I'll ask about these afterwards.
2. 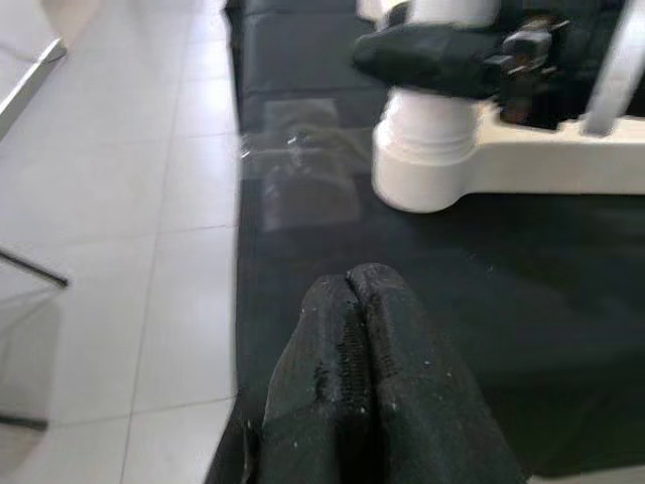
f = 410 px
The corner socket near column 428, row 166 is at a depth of 21.1 centimetres.
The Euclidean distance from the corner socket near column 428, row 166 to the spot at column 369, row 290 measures 14.6 centimetres.
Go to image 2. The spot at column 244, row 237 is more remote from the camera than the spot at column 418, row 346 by 15.6 centimetres.
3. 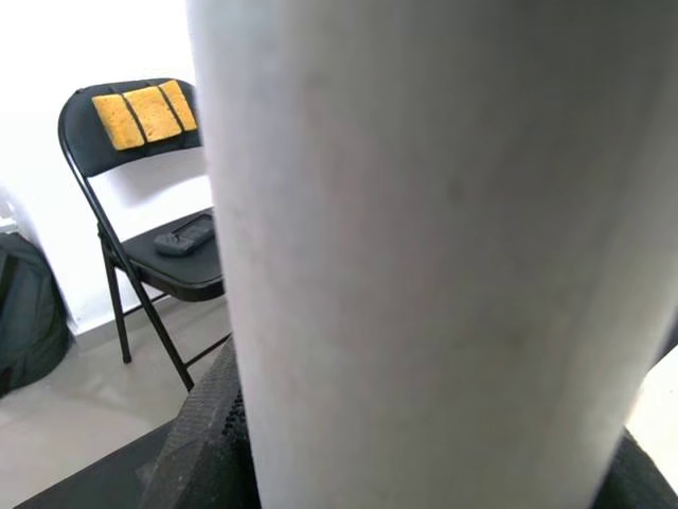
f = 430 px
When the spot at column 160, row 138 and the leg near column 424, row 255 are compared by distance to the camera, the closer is the leg near column 424, row 255.
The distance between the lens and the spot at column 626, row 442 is 6.3 centimetres.
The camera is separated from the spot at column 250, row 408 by 6.2 centimetres.
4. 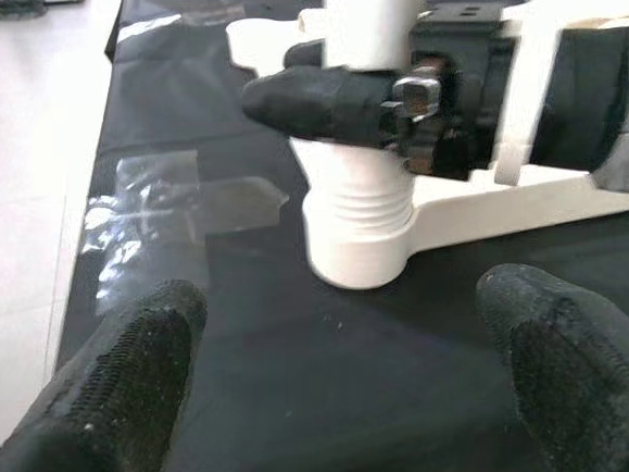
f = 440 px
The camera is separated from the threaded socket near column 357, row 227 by 19.9 centimetres.
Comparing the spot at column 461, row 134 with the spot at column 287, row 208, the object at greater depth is the spot at column 287, row 208.
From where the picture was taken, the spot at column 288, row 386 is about 18.2 centimetres away.
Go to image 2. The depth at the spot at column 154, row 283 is 118.0 centimetres.
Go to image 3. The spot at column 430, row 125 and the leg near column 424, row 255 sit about 1.2 centimetres from each other.
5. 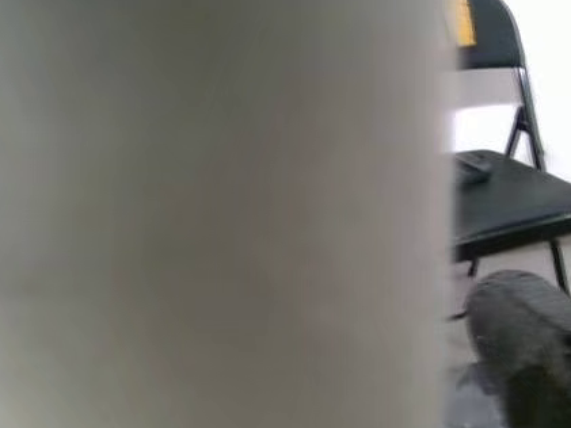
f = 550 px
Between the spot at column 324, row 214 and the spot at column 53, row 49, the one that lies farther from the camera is the spot at column 53, row 49.
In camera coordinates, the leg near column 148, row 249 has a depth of 5.6 centimetres.
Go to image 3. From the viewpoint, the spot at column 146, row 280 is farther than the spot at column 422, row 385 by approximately 83.6 centimetres.
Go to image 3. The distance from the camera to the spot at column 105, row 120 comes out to 89.4 centimetres.
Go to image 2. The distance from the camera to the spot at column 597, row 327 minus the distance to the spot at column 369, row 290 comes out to 10.6 centimetres.
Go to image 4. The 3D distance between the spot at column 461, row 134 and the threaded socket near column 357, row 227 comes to 6.9 centimetres.
